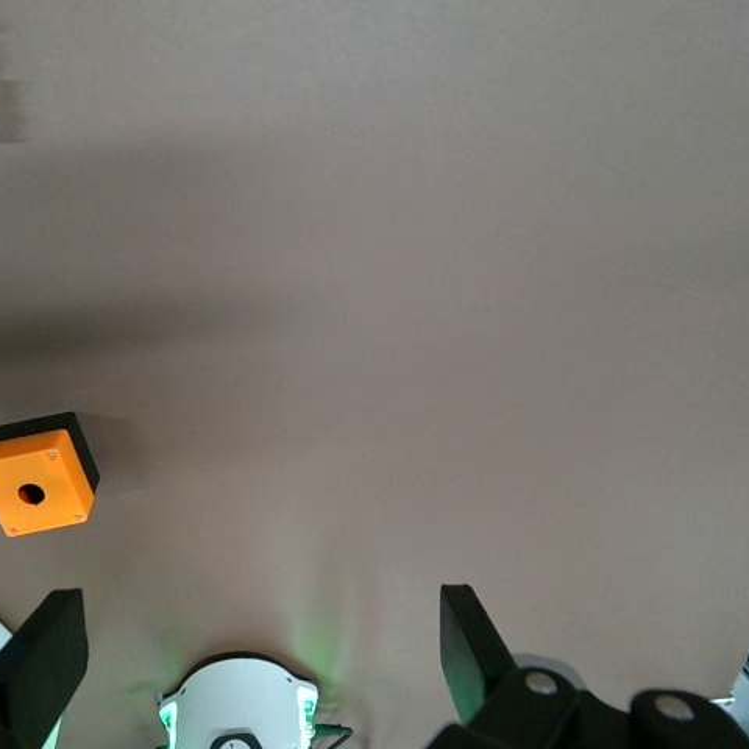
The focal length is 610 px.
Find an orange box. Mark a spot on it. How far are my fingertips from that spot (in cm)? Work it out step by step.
Where the fingertips would meet: at (263, 596), depth ≈ 16.4 cm
Orange box: at (38, 484), depth ≈ 50.8 cm
Ahead = object depth − fingertip depth = 50.8 − 16.4 = 34.4 cm
Right of the fingertips ≈ -21.3 cm
Down from the fingertips ≈ 3.1 cm
Distance = √(ahead² + right² + down²) = √(34.4² + (-21.3)² + 3.1²) = 40.6 cm
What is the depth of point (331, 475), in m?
0.613
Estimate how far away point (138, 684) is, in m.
0.721
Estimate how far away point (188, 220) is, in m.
0.487
